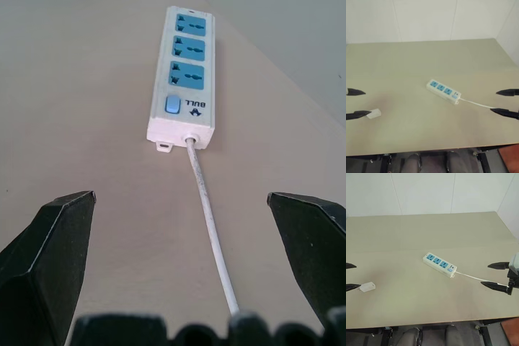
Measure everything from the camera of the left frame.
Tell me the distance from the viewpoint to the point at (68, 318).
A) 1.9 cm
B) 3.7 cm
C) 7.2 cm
C

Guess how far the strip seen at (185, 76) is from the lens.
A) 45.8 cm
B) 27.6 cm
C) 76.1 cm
B

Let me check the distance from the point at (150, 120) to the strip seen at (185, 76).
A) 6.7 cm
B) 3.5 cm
A

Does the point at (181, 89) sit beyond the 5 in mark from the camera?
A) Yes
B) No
A

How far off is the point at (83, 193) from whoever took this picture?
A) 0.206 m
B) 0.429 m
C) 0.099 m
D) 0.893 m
C

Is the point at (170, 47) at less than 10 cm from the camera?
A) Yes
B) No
B

